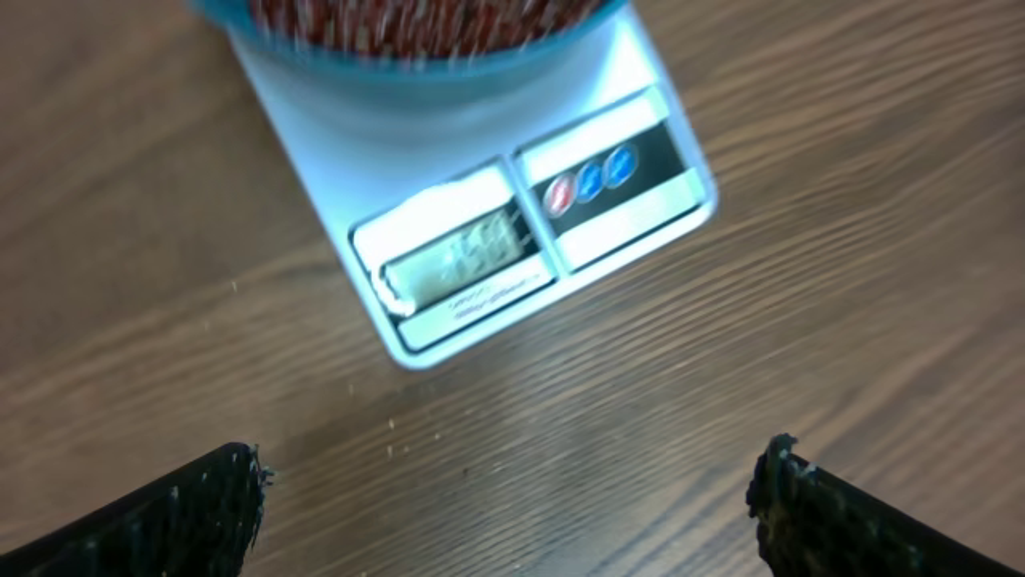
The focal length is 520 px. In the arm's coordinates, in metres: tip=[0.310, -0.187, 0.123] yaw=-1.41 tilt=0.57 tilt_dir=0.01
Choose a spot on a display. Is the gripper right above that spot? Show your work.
Display: pixel (428, 273)
Spot straight below the gripper: (482, 401)
Gap right in the image ≈ -0.023 m
Gap up in the image ≈ 0.053 m
Image right, in the arm's axes = (cos(yaw), sin(yaw)) = (cos(-1.41), sin(-1.41)) = (0.160, -0.987)
Image up, in the arm's axes = (-sin(yaw), cos(yaw)) = (0.987, 0.160)
Move = gap right · image right + gap up · image up = -0.023 · (0.160, -0.987) + 0.053 · (0.987, 0.160) = (0.049, 0.031) m
Goal = tip + move = (0.310, -0.187) + (0.049, 0.031) = (0.359, -0.156) m
Distance to move = √(0.049² + 0.031²) = 0.058 m
Lined up (within 0.02 m)? 0.058 ≥ 0.02, so no
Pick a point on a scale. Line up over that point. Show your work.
Scale: pixel (492, 194)
Spot straight below the gripper: (482, 401)
Gap right in the image ≈ 0.002 m
Gap up in the image ≈ 0.086 m
Image right, in the arm's axes = (cos(yaw), sin(yaw)) = (cos(-1.41), sin(-1.41)) = (0.160, -0.987)
Image up, in the arm's axes = (-sin(yaw), cos(yaw)) = (0.987, 0.160)
Move = gap right · image right + gap up · image up = 0.002 · (0.160, -0.987) + 0.086 · (0.987, 0.160) = (0.085, 0.012) m
Goal = tip + move = (0.310, -0.187) + (0.085, 0.012) = (0.395, -0.175) m
Distance to move = √(0.085² + 0.012²) = 0.086 m
Lined up to begin with (within 0.02 m)? 0.086 ≥ 0.02, so no
